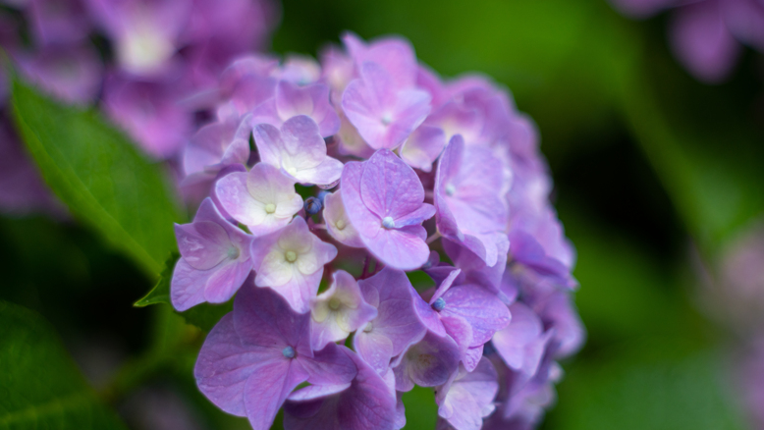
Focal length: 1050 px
### Give the depth of the green leaf located at (99, 177) relative to the camera.
Around 29.8 centimeters

### So how far away from us is the spot at pixel (78, 140) in this picture?
Around 29.7 centimeters

### Now determine: the spot at pixel (653, 370) or the spot at pixel (36, 402), which is farther from the camera?
The spot at pixel (653, 370)

### At what distance from the camera does the spot at pixel (611, 411) appear?
Around 38.7 centimeters

### How much is the distance from the green leaf located at (99, 177) to the spot at pixel (36, 402)?
Around 6.5 centimeters

### If I drew a straight line from the spot at pixel (653, 370) to the spot at pixel (78, 140), how long would it be?
Around 22.0 centimeters

